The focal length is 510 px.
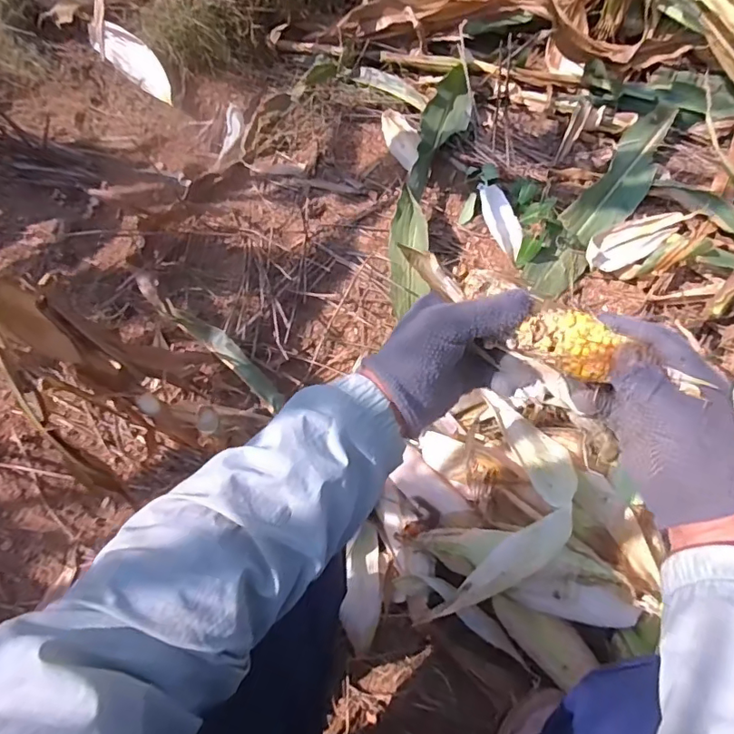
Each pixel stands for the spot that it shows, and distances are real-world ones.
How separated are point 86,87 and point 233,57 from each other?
1.130 feet

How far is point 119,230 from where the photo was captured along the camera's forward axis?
982 mm

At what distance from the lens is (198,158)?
105.8 cm

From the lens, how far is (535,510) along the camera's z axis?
2.203ft

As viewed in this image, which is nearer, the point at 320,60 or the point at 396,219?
the point at 396,219

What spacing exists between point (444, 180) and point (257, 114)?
0.41 meters

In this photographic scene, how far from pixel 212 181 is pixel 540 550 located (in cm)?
88.0

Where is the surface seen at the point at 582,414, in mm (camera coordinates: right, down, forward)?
(153, 33, 357)

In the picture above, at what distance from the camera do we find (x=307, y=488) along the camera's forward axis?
0.28 metres

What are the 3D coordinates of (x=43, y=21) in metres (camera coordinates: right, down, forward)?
(-0.686, -0.736, 1.089)

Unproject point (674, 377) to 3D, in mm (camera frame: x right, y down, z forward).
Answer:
(197, 7, 319)

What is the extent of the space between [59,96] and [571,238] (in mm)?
1136

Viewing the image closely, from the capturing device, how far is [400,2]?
1.17 meters

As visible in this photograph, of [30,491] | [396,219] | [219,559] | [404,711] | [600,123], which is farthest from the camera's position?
[600,123]

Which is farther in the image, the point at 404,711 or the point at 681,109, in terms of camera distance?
the point at 681,109

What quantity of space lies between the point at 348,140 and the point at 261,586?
965 mm

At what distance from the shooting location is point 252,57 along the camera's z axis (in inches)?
42.90

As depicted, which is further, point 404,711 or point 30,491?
point 30,491

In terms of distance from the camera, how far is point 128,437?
2.697ft

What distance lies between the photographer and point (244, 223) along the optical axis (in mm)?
967

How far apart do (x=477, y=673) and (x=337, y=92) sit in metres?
1.07

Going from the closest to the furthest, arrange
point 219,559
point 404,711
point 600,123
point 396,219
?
point 219,559, point 404,711, point 396,219, point 600,123

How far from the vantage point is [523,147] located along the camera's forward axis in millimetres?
1049
